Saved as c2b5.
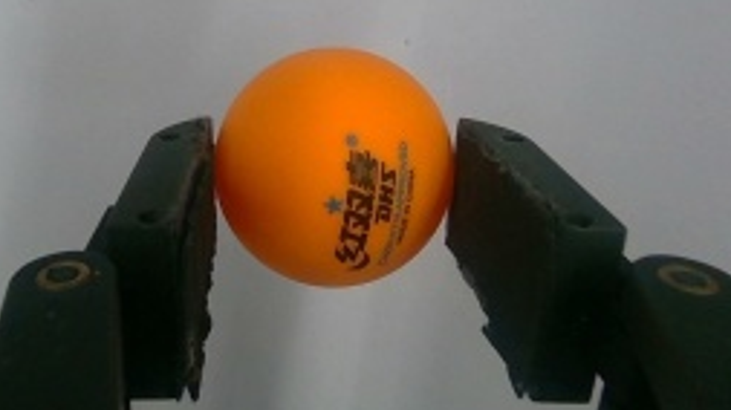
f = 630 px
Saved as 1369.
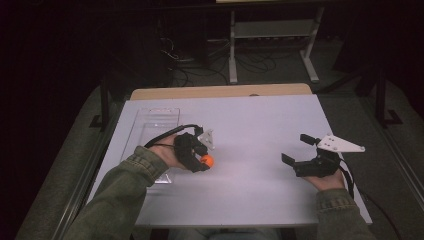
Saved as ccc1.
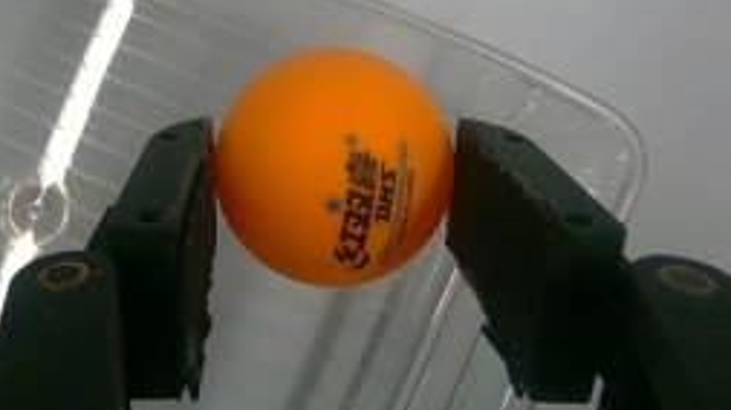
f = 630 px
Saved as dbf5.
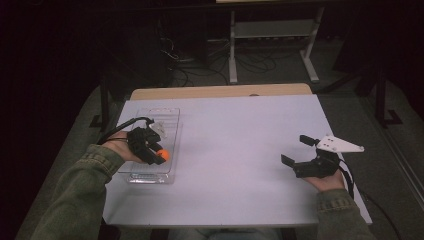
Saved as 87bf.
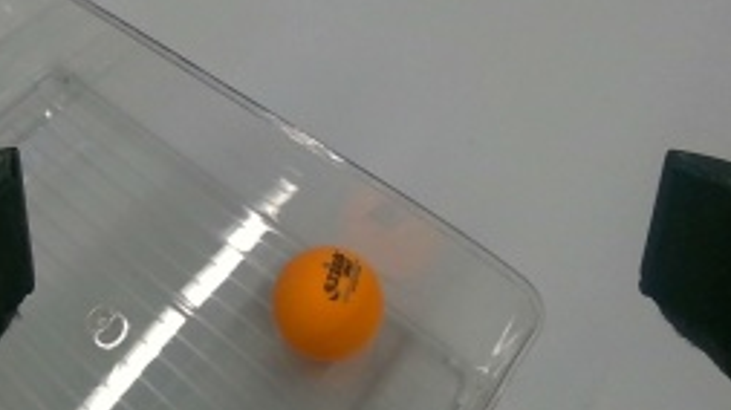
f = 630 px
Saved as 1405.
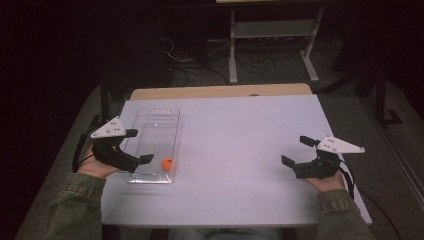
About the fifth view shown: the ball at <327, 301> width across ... 38 mm
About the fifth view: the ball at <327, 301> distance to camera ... 211 mm
